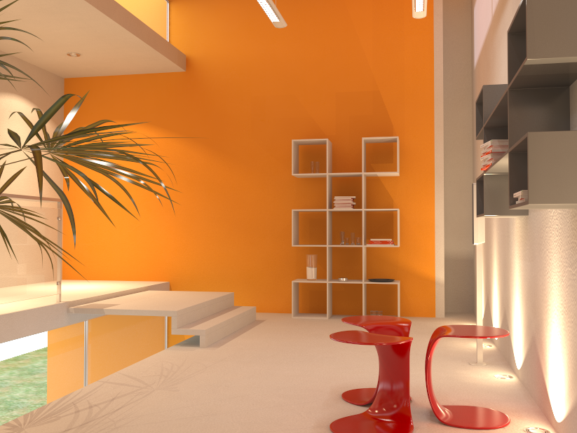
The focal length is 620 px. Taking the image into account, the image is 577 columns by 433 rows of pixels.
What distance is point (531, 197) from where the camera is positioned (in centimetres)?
225

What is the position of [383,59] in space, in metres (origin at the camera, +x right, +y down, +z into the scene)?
(1.10, -1.82, 7.20)

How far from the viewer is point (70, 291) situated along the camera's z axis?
6.41 m

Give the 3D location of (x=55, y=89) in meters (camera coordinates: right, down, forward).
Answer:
(-2.94, -1.61, 7.83)

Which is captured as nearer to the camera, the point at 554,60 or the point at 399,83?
the point at 554,60

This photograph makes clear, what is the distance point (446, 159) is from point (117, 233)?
4.17m

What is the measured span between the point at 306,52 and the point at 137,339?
12.6 ft

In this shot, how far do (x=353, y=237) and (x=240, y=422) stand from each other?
3.99m

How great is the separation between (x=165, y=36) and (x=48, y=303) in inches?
150

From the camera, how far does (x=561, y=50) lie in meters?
2.25

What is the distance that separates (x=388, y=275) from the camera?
713cm

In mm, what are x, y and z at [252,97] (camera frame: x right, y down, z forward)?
(-432, -1444, 7506)

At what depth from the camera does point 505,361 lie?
182 inches

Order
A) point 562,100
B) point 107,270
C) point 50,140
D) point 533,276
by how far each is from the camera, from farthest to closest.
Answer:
point 107,270, point 533,276, point 562,100, point 50,140

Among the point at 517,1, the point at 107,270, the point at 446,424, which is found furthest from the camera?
the point at 107,270

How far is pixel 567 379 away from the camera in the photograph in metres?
2.75

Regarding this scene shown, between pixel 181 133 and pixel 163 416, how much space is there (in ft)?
16.3

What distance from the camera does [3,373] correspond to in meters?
4.63

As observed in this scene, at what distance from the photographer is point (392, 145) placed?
23.5ft

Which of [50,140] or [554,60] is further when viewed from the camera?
[554,60]

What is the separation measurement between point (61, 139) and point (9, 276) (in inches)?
115

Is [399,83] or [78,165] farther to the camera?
[78,165]

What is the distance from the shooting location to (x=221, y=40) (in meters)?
7.60
